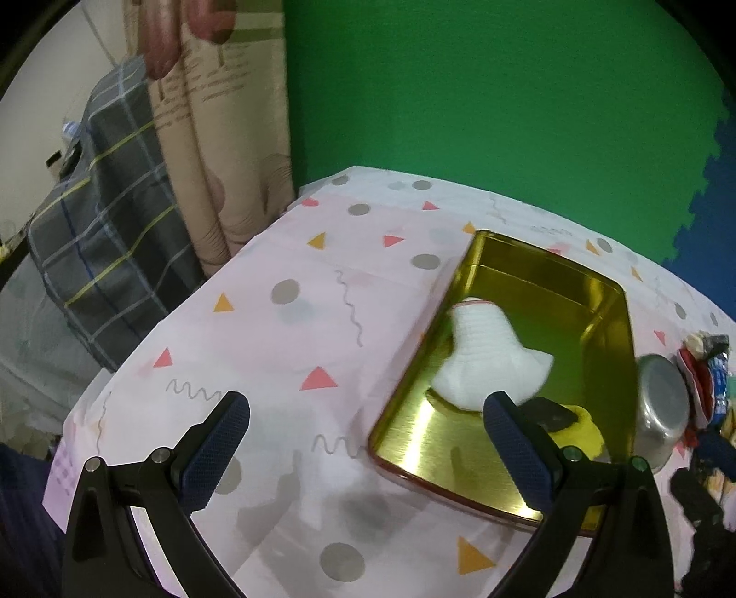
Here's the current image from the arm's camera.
(1) Would the white sock at <483, 354> be farther from the viewpoint than point <421, 301>? (yes/no)
Solution: No
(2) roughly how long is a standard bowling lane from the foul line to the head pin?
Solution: it's about 18.3 metres, or 60 feet.
(3) Quick check: how far is point <166, 254> from point <408, 329>?
Solution: Approx. 62.2 centimetres
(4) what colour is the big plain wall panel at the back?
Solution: green
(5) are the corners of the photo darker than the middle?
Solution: yes, the corners are darkened, most clearly at the top left and top right.
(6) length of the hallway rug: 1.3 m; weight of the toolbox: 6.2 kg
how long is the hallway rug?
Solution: 1.3 m
(7) What's the straight distance from the white sock at <483, 354> over to point <421, 301>?
Solution: Approx. 9.5 centimetres
(8) Give me the depth of point <166, 254>.
Solution: Approx. 55.1 centimetres
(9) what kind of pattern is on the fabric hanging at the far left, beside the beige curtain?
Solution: it has a plaid pattern with crossing lines, some of them yellow.
